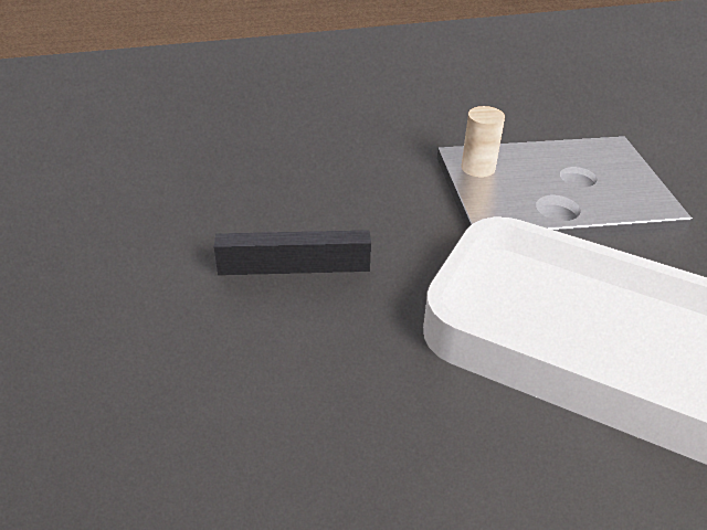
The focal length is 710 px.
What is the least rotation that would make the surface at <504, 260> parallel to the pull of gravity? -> 90°
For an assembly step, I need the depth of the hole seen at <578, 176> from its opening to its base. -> 4 millimetres
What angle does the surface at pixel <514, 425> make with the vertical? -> 90°
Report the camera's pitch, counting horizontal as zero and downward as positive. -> 41°
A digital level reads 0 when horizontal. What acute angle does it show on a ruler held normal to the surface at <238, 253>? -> 0°
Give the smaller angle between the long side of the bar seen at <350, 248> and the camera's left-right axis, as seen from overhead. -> 3°
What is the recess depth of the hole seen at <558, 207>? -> 6 millimetres
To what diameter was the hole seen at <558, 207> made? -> 23 millimetres
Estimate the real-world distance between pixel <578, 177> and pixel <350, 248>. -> 154 millimetres
